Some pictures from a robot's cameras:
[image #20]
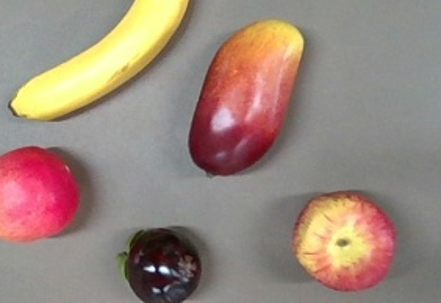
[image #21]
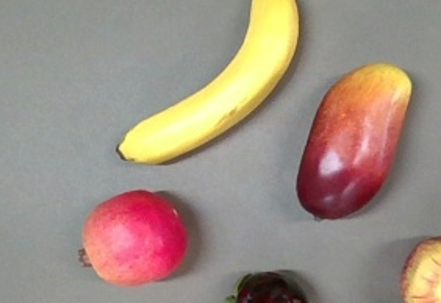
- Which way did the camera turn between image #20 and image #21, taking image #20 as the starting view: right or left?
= left
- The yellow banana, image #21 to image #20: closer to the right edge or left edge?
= left edge
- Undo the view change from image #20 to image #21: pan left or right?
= right
